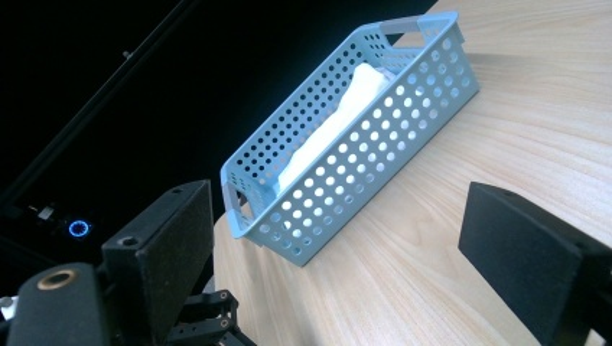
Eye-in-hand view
From this vantage point, how far off is the point near <339, 118> in inches?
=> 17.5 inches
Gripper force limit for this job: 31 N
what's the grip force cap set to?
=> The gripper force limit is 31 N.
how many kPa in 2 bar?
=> 200 kPa
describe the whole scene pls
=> The view is tilted, with a pale wood-grain table on the right and a mostly black background on the left. A blue plastic basket with round holes holds a white item near the table edge. Black gripper parts show at the lower left and right, and a small blue ring of light glows in the dark area.
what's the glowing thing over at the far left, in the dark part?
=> a small blue ring-shaped light
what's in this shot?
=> A light blue perforated plastic basket with something white in it sits on a pale wood-grain table, with dark gripper fingers at the edges of the view.
Depth to the basket near <347, 137>, please. Use inches.
=> 11.4 inches
